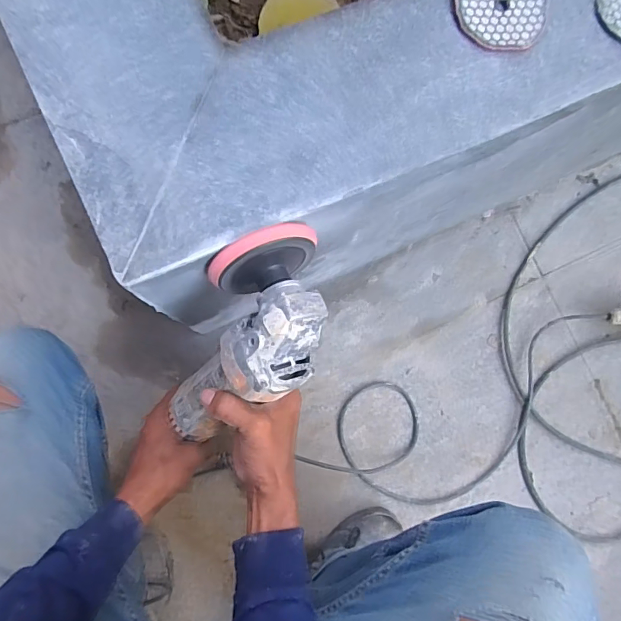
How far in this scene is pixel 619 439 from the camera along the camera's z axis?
76.4 cm

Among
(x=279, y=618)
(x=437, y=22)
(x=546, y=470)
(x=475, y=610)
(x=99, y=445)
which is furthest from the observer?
(x=546, y=470)

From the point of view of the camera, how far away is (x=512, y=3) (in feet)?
1.296

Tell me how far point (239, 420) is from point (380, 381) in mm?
406

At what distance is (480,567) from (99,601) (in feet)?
1.031

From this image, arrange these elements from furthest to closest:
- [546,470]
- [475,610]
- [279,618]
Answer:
[546,470], [279,618], [475,610]

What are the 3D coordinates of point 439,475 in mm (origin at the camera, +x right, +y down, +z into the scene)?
(216, 276, 732)

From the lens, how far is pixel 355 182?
366 mm

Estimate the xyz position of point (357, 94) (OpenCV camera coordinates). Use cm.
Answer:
(3.9, -17.8, 37.8)

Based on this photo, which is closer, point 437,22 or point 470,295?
point 437,22

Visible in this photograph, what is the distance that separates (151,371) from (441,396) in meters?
0.479

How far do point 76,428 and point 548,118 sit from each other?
55.7cm

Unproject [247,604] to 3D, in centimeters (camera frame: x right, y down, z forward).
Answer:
(-5.2, 24.2, 35.7)

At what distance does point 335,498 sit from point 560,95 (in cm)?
60.1

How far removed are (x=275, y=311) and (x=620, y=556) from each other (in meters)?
0.783

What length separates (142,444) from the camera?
0.475 meters

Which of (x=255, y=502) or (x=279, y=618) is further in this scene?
(x=255, y=502)

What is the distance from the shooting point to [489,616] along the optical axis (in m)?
0.310

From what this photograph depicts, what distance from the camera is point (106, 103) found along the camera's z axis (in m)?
0.354

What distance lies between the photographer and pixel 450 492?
2.389ft

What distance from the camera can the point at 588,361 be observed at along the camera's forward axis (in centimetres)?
77.7

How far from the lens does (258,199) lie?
0.356 m

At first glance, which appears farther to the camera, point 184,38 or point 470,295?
point 470,295
